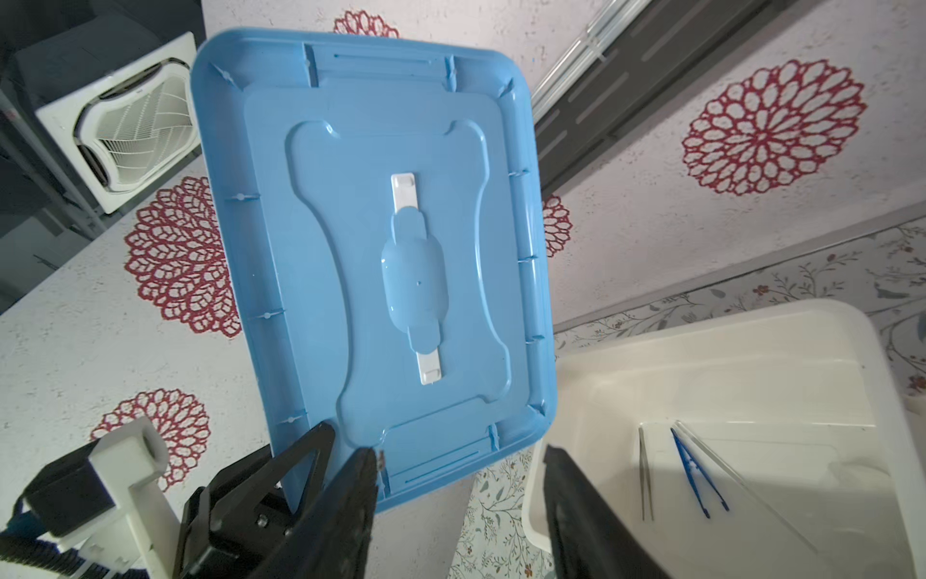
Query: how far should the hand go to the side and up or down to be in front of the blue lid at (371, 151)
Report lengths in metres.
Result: 0.062 m left; 0.060 m up
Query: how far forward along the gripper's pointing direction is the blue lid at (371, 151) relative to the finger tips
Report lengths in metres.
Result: about 0.192 m
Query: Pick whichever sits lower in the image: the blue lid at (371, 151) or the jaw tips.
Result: the jaw tips
